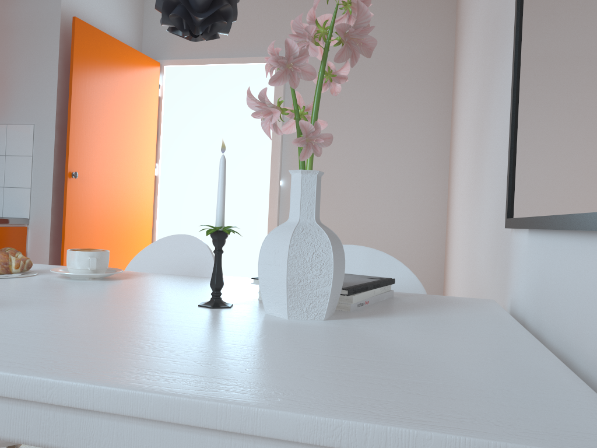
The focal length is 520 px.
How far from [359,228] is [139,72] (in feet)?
6.04

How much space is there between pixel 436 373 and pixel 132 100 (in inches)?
129

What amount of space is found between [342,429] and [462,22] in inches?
113

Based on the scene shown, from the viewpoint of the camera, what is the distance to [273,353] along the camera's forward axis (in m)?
0.61

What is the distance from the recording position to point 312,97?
11.6ft

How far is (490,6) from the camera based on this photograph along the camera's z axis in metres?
1.67

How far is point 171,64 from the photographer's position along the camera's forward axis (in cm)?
378

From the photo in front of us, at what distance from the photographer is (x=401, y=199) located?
134 inches

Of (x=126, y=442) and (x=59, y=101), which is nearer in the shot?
(x=126, y=442)

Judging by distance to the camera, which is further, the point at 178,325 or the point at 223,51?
the point at 223,51

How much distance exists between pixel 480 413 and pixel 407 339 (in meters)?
0.28

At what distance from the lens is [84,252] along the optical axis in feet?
3.82

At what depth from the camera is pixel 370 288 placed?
1.00 m

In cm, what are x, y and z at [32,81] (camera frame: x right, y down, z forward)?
(-147, -80, 302)

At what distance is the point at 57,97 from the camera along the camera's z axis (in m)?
2.99

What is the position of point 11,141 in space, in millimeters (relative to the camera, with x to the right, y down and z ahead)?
(-1598, -452, 3046)

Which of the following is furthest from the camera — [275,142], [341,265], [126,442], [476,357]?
[275,142]

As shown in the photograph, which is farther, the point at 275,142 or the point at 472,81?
the point at 275,142

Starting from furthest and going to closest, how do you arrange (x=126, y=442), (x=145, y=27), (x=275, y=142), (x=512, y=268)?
(x=145, y=27), (x=275, y=142), (x=512, y=268), (x=126, y=442)

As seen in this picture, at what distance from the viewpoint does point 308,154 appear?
0.83 meters

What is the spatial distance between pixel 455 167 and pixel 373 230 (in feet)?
2.66

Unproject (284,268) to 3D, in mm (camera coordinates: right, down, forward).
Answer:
(3, 77, 803)

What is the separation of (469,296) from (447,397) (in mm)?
1492
